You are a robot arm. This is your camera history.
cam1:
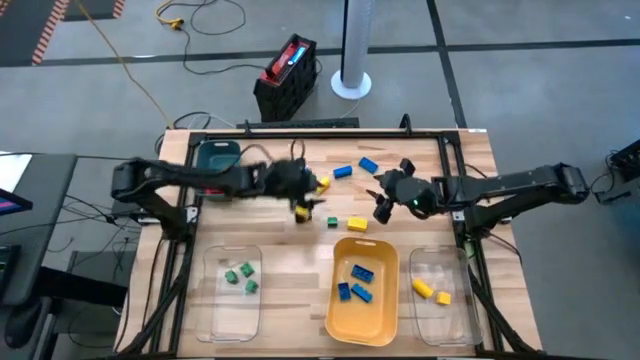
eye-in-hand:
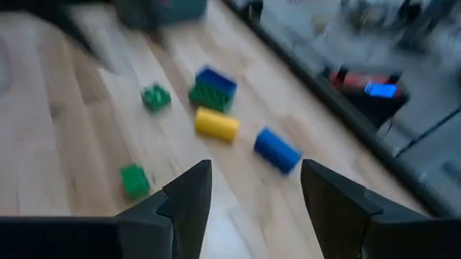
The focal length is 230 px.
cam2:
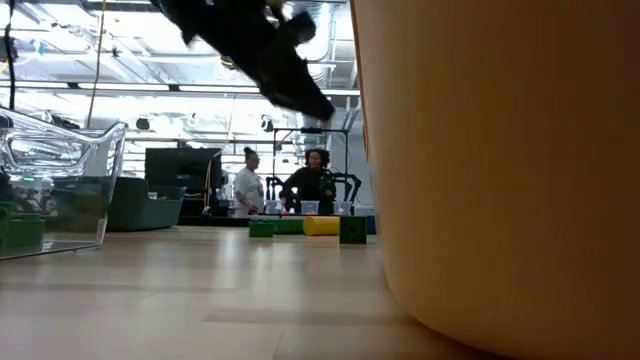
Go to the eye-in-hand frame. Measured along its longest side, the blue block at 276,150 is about 6 cm.
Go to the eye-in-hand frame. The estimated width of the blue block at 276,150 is 4 cm.
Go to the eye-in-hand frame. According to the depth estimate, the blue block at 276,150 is 31 cm from the camera.
